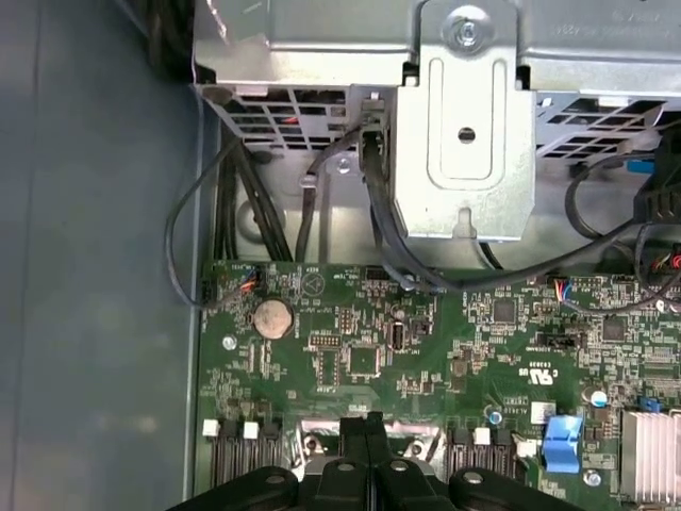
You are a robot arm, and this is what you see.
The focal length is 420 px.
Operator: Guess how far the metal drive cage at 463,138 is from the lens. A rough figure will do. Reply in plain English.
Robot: In this image, the depth of the metal drive cage at 463,138 is roughly 15 cm.
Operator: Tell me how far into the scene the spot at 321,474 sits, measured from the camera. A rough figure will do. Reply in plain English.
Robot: The z-distance from the camera to the spot at 321,474 is 10 cm.
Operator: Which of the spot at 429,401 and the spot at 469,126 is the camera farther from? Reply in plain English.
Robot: Between the spot at 429,401 and the spot at 469,126, the one lying at greater depth is the spot at 429,401.
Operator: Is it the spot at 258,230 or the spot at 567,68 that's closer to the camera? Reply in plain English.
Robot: Of the spot at 258,230 and the spot at 567,68, nearest the camera position is the spot at 567,68.
